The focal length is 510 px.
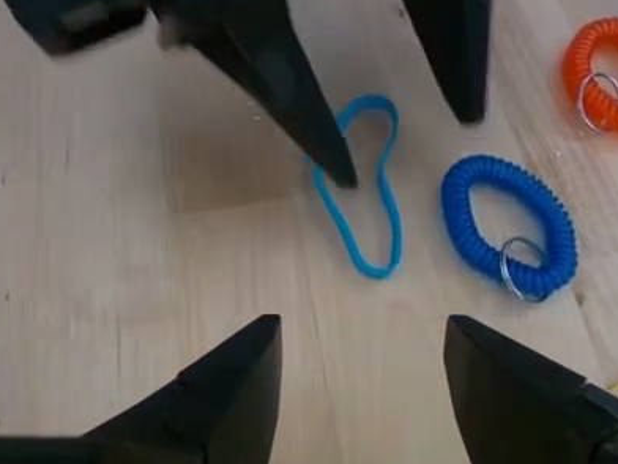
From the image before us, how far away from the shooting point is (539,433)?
68 mm

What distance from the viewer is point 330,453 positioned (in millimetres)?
158

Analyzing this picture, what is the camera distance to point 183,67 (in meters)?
0.22

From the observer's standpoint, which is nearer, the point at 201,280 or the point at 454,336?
the point at 454,336

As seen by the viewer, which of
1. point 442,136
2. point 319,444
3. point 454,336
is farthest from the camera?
point 442,136

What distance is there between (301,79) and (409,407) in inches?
4.29

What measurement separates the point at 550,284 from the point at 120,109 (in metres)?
0.18

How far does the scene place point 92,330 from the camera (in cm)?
17.2

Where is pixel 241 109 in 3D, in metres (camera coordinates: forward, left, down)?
(0.210, 0.027, -0.050)

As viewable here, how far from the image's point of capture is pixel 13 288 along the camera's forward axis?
177 mm

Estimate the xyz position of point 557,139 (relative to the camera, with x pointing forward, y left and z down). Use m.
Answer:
(0.209, -0.102, -0.038)

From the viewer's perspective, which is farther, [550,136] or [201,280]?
[550,136]

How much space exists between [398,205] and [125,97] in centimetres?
11.9

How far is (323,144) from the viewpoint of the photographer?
0.531 ft

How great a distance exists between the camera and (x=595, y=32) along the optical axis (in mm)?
222

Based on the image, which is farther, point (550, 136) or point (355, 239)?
point (550, 136)

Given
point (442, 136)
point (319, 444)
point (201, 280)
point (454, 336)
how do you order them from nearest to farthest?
point (454, 336) < point (319, 444) < point (201, 280) < point (442, 136)

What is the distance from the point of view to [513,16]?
0.24m

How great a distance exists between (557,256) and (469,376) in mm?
109

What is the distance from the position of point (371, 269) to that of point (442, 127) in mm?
71

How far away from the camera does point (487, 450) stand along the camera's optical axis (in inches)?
3.28

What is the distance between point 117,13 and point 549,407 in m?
0.16

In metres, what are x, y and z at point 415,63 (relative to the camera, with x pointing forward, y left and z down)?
(0.222, -0.046, -0.072)
